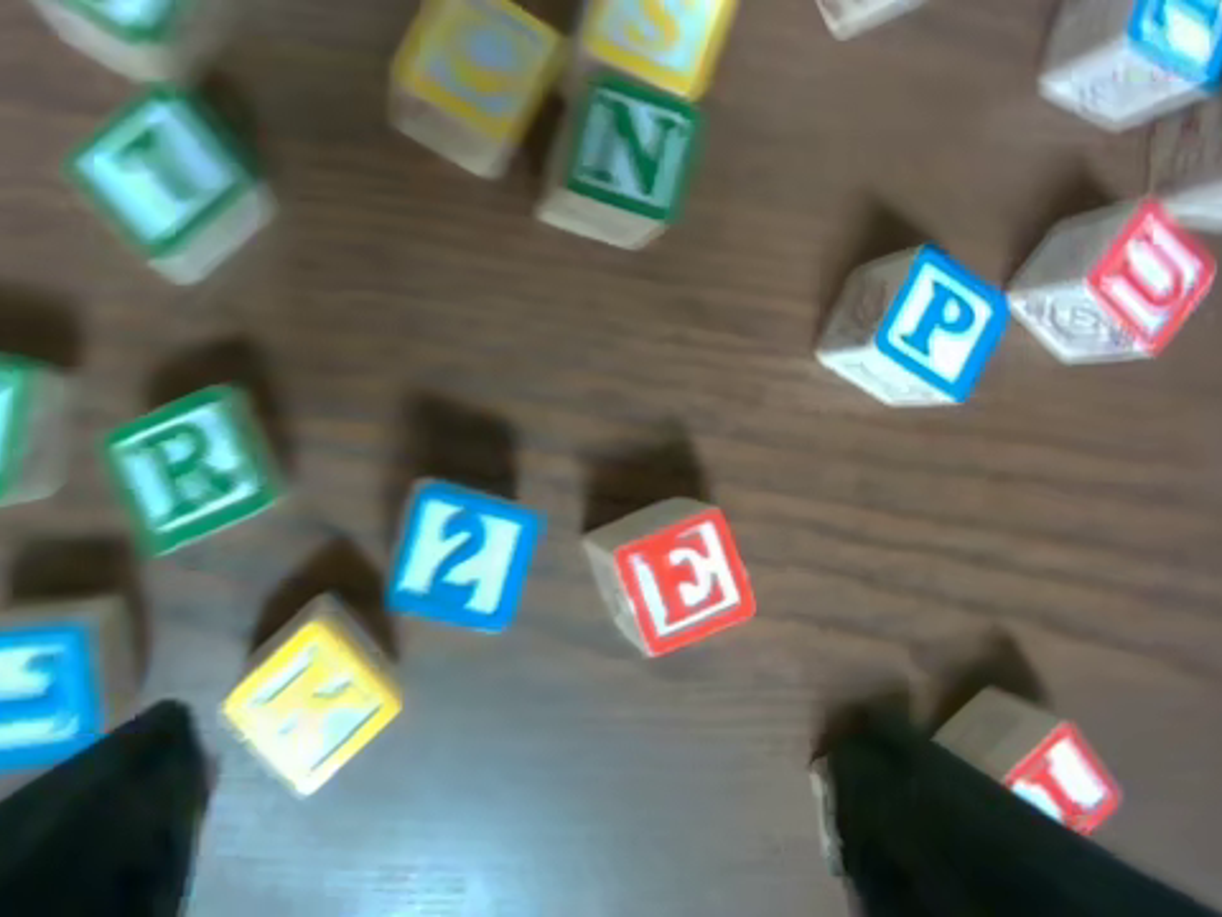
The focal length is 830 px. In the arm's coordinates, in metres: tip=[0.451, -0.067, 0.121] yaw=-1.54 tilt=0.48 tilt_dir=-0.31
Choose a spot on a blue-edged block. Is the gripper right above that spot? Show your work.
Blue-edged block: pixel (469, 533)
Where the gripper would land: (431, 602)
Gap right in the image ~ 0.010 m
Gap up in the image ~ 0.017 m
Image right, in the arm's axes = (cos(yaw), sin(yaw)) = (cos(-1.54), sin(-1.54)) = (0.031, -1.000)
Image up, in the arm's axes = (-sin(yaw), cos(yaw)) = (1.000, 0.031)
Move = gap right * image right + gap up * image up = 0.010 * (0.031, -1.000) + 0.017 * (1.000, 0.031) = (0.017, -0.009) m
Target = tip + move = (0.451, -0.067) + (0.017, -0.009) = (0.468, -0.076) m
Distance to move = sqrt(0.017**2 + (-0.009)**2) = 0.019 m
Lined up (within 0.02 m)? 0.019 < 0.02, so yes
